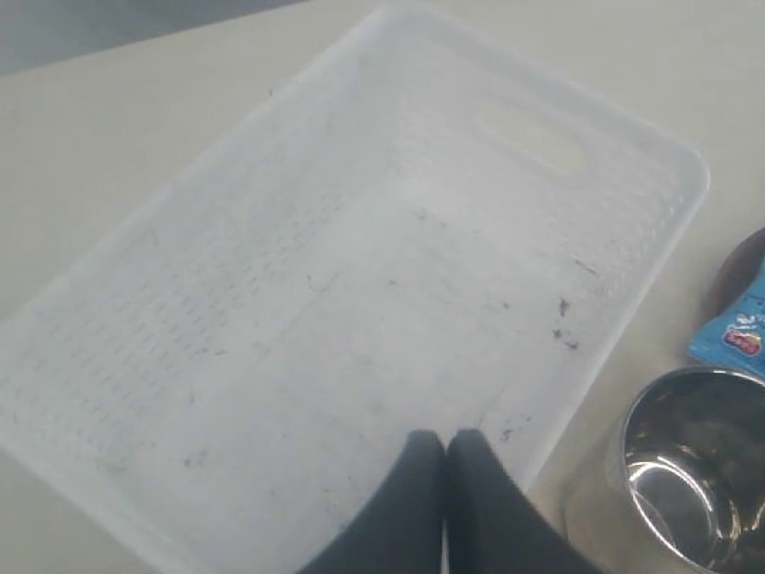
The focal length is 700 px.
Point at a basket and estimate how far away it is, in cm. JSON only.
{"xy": [666, 156], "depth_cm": 26.4}
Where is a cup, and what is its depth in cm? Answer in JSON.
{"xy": [723, 476], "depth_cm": 26.2}
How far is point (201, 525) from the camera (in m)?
0.265
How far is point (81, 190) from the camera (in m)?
0.330
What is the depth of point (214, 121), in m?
0.358
